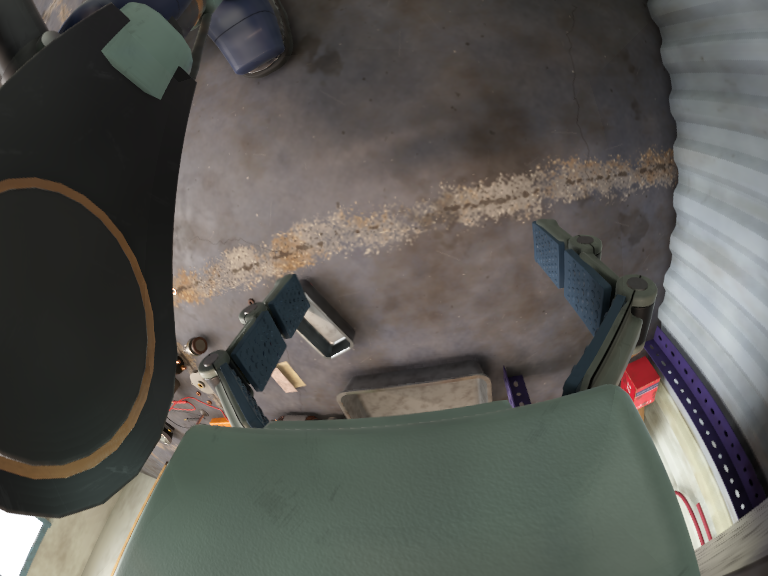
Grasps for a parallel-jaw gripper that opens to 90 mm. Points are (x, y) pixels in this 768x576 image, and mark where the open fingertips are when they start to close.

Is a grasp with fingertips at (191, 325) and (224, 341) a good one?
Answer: No

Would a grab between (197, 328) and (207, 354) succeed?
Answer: Yes

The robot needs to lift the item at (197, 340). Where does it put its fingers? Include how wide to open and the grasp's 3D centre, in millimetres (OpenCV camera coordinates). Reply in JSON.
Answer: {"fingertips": [[192, 331], [209, 351]], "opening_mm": 56, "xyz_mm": [-383, 113, 550]}

